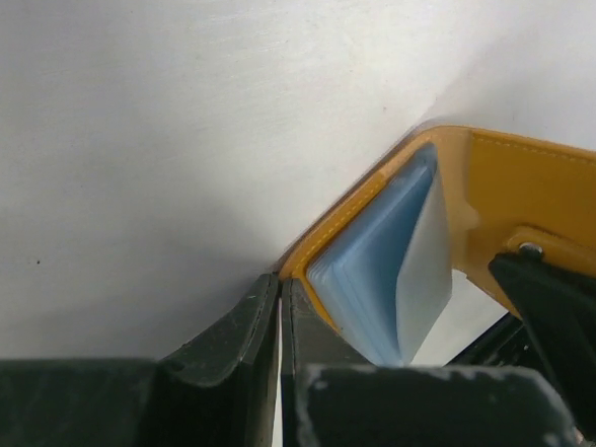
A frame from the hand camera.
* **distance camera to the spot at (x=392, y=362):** 19.7 centimeters
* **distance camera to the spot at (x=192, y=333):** 14.0 centimeters
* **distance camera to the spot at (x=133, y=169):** 10.5 centimeters
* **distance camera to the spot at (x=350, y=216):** 16.1 centimeters
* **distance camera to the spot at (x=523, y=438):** 3.0 centimeters
